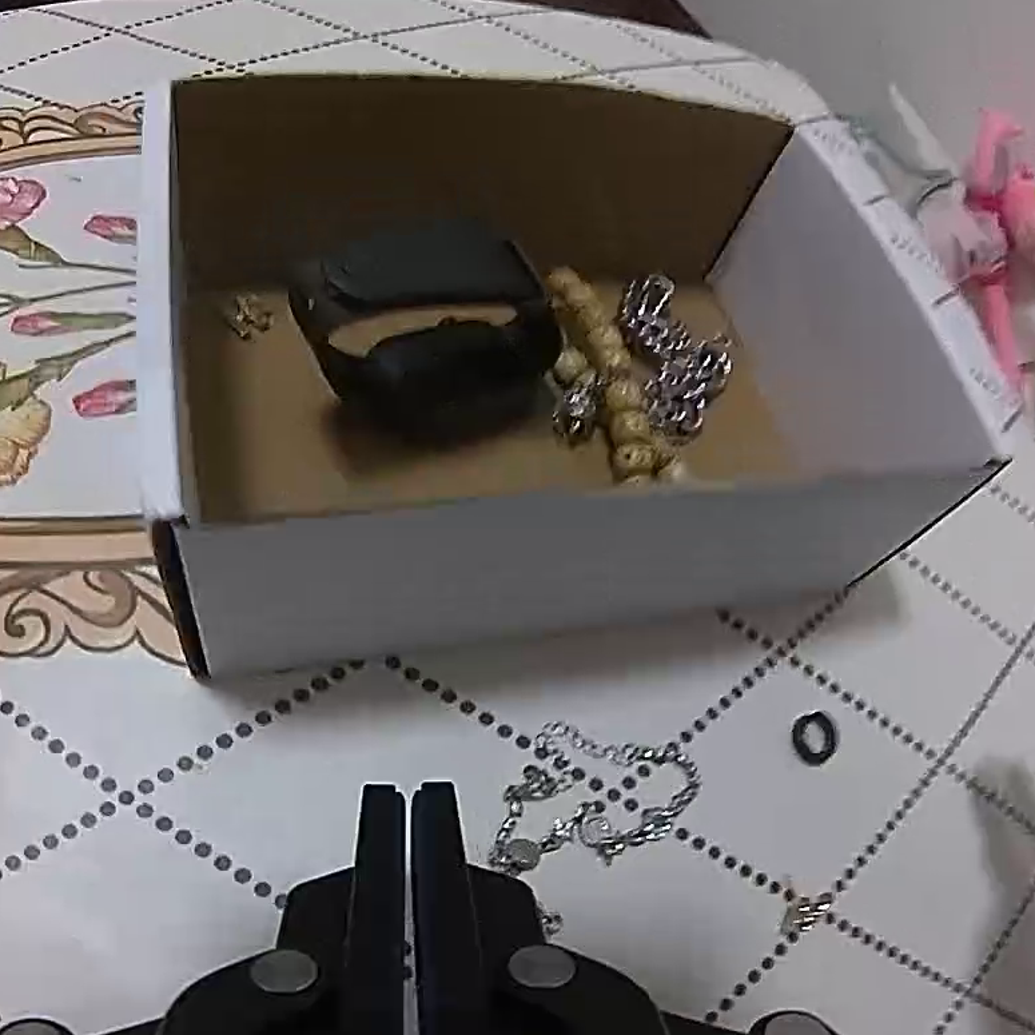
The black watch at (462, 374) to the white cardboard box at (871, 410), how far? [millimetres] 111mm
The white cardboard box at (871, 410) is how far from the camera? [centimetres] 18.9cm
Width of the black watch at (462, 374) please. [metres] 0.053m
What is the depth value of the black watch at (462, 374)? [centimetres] 19.9cm
